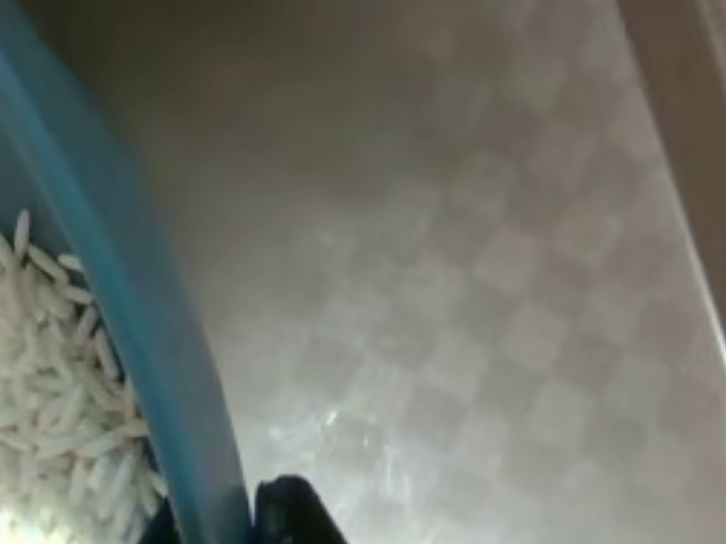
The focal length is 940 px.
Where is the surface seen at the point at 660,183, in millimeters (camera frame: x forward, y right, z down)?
(210, 62, -19)

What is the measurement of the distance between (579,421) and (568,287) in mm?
29

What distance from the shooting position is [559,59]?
204mm

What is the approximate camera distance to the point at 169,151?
193mm

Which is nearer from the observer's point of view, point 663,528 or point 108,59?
point 108,59

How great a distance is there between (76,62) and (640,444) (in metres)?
0.145

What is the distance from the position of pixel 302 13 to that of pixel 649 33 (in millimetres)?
74

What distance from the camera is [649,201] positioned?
0.210m

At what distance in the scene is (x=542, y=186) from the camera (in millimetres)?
206

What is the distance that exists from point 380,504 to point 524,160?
0.261ft

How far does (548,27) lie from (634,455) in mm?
93

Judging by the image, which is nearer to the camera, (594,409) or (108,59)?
(108,59)

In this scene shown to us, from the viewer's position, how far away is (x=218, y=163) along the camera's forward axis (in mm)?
195

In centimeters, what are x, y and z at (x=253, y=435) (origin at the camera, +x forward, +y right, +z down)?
(20.1, -2.4, 3.4)

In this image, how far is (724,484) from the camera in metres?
0.219

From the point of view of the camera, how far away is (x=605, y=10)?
0.671 feet

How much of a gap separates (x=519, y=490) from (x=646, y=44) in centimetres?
9.9

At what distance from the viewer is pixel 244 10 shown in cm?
19.3

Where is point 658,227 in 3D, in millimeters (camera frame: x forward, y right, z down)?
(211, 62, -10)

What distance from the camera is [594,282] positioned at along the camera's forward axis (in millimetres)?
210
